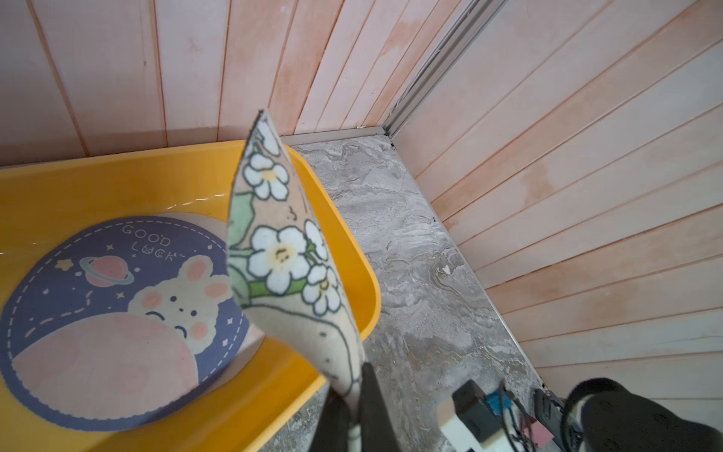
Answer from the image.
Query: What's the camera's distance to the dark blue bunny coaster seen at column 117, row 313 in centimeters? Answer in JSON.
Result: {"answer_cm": 22.3}
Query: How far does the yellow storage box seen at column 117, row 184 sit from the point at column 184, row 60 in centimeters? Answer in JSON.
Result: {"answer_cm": 13.2}
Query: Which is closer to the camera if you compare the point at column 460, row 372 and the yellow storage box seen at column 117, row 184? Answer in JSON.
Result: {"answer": "yellow storage box seen at column 117, row 184"}
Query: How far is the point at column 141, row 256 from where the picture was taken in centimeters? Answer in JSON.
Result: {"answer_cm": 24.7}
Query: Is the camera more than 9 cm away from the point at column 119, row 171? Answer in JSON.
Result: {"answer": true}
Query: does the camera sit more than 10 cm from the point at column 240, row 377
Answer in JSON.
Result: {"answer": true}
